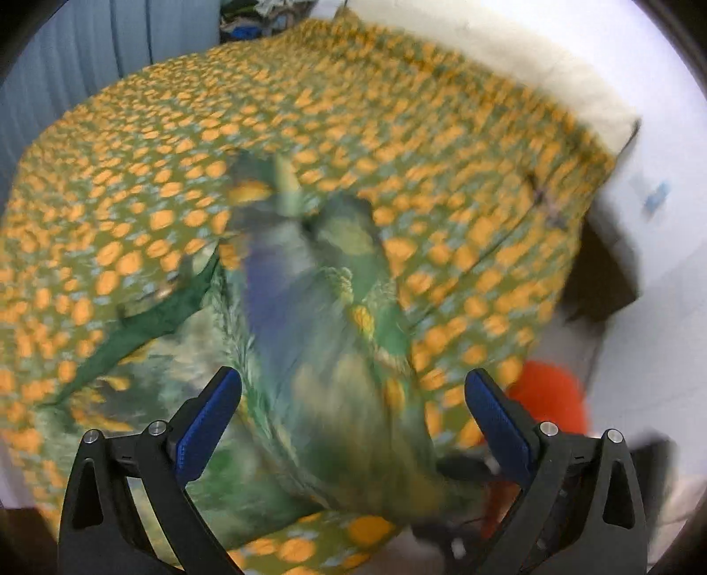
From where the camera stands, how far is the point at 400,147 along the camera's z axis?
1.910 ft

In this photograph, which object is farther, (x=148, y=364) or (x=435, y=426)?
(x=435, y=426)

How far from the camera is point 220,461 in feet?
0.71

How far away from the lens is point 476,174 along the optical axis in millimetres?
596

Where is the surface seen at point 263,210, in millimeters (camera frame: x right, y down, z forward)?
(-128, -119, 370)

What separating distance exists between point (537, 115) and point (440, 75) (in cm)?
40.3

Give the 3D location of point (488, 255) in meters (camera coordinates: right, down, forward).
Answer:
(0.253, -0.070, 0.465)

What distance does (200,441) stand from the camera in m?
0.07

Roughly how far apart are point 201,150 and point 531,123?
105.0 centimetres

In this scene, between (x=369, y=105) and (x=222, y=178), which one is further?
(x=369, y=105)

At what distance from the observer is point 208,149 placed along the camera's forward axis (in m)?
0.46

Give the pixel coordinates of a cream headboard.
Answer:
[530, 75]

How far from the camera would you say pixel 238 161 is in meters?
0.46

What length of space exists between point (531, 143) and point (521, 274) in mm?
616

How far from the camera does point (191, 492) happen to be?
19.1 centimetres

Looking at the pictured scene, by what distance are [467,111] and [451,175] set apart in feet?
1.39

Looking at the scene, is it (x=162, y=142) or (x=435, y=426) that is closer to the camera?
(x=435, y=426)

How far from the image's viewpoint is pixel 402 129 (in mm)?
628
